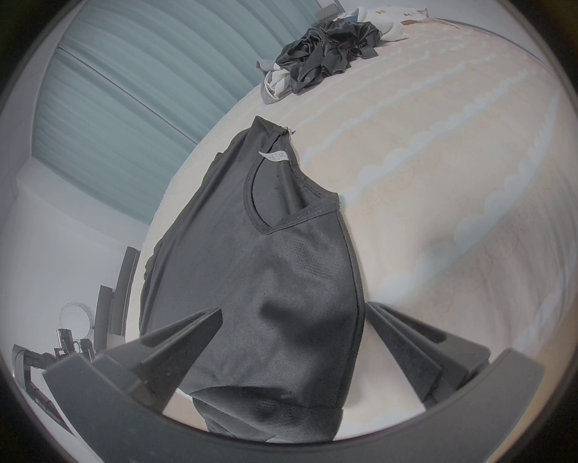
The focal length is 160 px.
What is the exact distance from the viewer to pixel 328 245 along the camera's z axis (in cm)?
10.9

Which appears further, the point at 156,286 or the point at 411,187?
the point at 156,286

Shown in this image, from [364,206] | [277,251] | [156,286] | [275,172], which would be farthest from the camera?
[156,286]

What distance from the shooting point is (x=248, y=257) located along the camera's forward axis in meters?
0.15

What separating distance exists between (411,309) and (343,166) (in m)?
0.12

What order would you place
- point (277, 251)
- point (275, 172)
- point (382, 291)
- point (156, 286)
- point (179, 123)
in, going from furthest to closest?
point (179, 123) → point (156, 286) → point (275, 172) → point (277, 251) → point (382, 291)

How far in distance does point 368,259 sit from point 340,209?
4.5 centimetres

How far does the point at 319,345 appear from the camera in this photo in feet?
0.27

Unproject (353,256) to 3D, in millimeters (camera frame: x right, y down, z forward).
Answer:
(42, 16, 95)

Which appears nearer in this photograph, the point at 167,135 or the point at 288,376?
the point at 288,376

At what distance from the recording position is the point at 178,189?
62.9 centimetres

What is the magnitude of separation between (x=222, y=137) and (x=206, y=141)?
386 mm

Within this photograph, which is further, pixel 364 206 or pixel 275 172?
pixel 275 172

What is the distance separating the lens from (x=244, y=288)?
13.9cm

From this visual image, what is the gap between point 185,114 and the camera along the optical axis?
1.06 m

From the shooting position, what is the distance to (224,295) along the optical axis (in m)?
0.15

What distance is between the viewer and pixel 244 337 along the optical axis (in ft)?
0.37

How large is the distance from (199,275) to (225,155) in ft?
0.80

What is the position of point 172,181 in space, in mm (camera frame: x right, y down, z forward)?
(-937, -403, 1043)

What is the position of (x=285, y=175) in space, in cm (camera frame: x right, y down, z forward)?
(-0.4, -5.9, 16.0)

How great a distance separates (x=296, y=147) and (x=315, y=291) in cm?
17.3

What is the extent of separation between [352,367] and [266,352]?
2.39 inches

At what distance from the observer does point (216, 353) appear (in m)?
0.12
